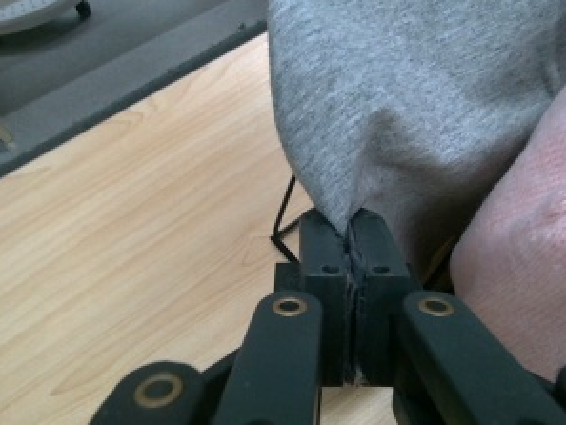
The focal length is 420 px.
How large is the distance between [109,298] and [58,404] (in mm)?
62

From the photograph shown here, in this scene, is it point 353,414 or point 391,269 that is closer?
point 391,269

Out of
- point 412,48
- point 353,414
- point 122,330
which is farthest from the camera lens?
point 122,330

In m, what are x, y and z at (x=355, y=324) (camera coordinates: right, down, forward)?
(0.015, 0.024, 0.087)

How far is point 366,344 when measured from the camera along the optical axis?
83mm

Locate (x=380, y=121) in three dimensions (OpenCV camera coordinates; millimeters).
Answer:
(24, -23, 102)

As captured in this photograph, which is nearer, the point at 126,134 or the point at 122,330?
the point at 122,330

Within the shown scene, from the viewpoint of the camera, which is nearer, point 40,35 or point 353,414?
point 353,414

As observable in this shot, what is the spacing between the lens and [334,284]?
0.08m

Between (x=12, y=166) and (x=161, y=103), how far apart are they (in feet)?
3.50

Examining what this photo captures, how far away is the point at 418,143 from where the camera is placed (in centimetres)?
11.2

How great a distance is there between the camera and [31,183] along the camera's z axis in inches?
12.56

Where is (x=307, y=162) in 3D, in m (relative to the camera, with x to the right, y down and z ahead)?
(0.006, -0.012, 0.105)

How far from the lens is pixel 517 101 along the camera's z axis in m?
0.14

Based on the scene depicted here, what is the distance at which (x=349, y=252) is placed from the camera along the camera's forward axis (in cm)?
9.6

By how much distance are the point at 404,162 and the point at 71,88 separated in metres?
1.46

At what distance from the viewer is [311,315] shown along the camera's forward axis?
6.9 cm

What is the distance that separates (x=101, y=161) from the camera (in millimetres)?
323

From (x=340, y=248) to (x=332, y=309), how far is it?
17 millimetres

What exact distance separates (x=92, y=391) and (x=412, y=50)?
0.23 metres

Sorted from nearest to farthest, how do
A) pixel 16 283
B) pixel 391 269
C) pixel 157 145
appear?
pixel 391 269
pixel 16 283
pixel 157 145

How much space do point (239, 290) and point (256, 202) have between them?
64 millimetres

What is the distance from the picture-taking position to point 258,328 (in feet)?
0.22
